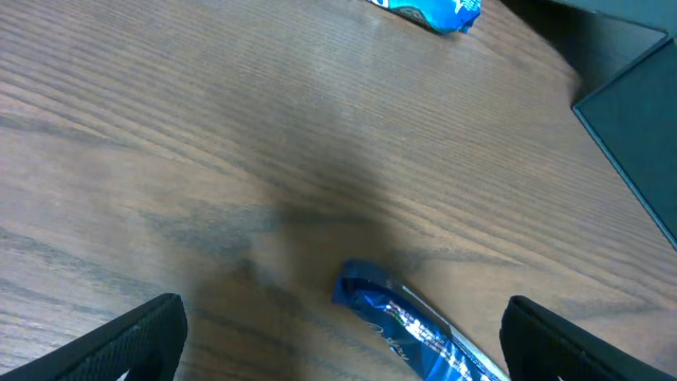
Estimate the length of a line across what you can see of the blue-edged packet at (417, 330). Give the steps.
Real size ≈ 3.2 cm
Opposite edges: (398, 354), (434, 312)
Size in pixels = √((434 - 398)² + (354 - 312)²) = 55 px
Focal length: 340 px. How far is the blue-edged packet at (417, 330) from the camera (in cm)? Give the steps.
Distance = focal length · real size / size in pixels = 340 · 3.2 / 55 = 19.8 cm
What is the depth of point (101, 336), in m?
0.068
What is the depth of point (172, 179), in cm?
19.6
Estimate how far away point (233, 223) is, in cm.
19.6
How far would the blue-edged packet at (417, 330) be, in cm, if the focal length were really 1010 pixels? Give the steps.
Distance = focal length · real size / size in pixels = 1010 · 3.2 / 55 = 58.8 cm
